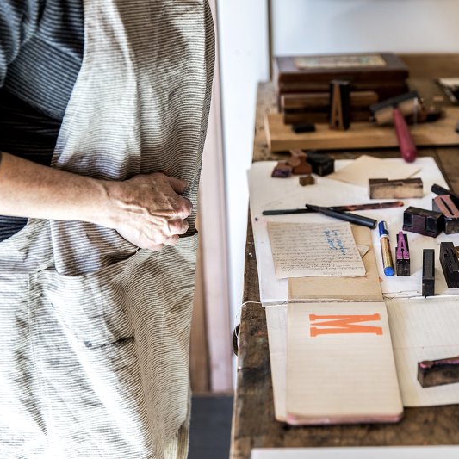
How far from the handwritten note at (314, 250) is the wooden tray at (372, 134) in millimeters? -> ~414 mm
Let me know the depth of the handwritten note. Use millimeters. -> ~1231 mm
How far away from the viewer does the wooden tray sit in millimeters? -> ~1579 mm
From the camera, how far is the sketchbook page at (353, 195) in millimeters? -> ~1398 mm
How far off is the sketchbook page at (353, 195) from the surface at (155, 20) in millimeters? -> ~461 mm
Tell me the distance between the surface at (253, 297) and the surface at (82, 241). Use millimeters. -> ~229 mm
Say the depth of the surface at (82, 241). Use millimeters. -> ~1088 mm
